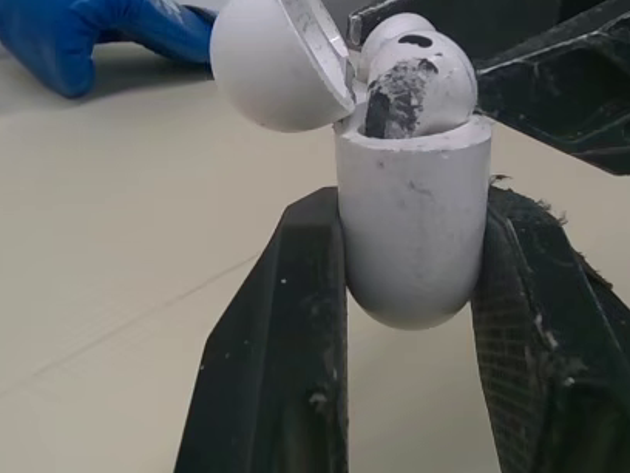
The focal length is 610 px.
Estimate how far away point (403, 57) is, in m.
0.074
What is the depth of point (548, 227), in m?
0.075
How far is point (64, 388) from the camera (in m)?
0.252
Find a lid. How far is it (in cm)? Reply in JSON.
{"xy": [281, 65], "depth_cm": 7.2}
